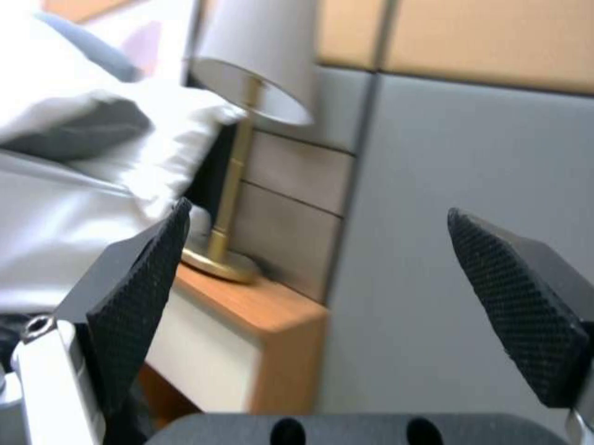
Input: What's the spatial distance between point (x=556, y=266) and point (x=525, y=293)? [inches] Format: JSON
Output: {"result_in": 0.4}
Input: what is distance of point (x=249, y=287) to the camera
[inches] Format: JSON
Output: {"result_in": 27.8}
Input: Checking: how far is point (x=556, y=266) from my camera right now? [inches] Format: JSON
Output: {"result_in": 3.3}
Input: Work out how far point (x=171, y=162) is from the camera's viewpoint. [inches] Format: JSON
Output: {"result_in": 31.7}
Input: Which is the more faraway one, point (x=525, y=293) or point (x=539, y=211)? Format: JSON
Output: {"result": "point (x=539, y=211)"}
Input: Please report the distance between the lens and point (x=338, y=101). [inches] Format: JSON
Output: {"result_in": 31.7}
